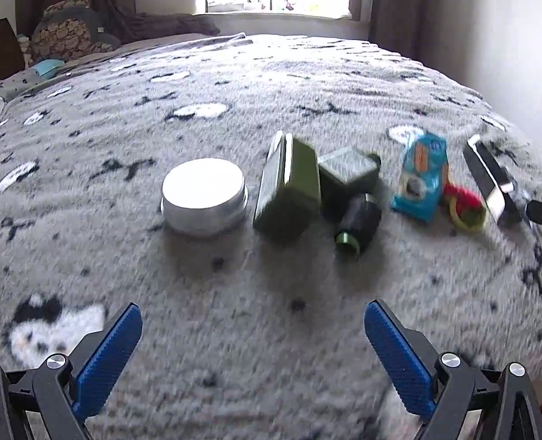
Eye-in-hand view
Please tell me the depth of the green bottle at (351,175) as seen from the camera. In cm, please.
22.3
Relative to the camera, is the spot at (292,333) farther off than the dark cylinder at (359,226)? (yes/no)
no
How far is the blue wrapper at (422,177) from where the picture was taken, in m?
0.227
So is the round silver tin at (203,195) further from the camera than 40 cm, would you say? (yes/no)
no
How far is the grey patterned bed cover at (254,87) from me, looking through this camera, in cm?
44.9
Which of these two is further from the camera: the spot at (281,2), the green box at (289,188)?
spot at (281,2)
